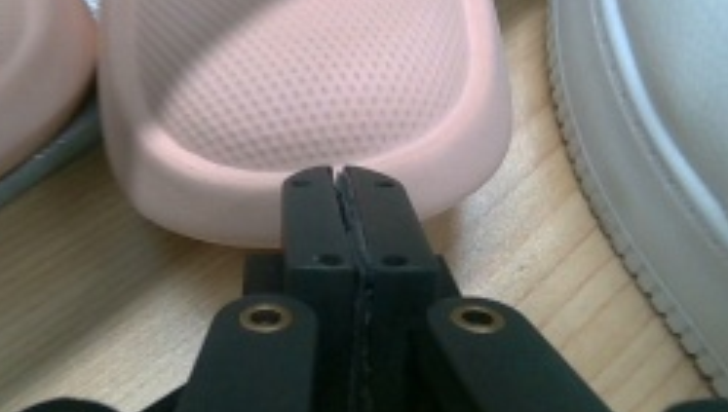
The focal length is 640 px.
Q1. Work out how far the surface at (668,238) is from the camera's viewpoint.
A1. 5.4 in or so.

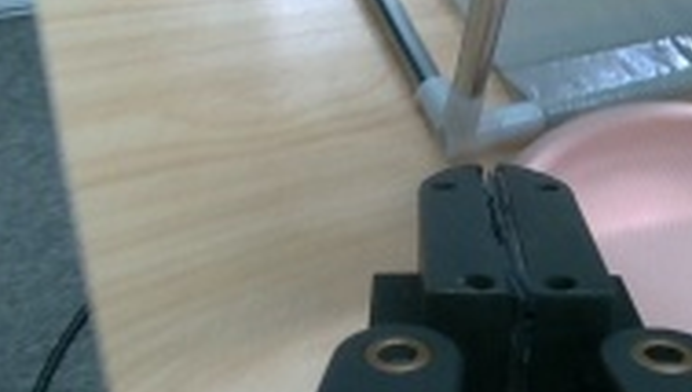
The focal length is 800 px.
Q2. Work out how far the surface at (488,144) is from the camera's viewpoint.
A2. 10.2 in or so.

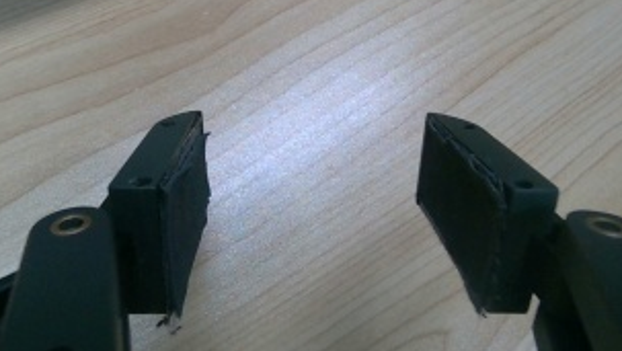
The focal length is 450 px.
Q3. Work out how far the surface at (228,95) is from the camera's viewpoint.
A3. 5.7 in or so.

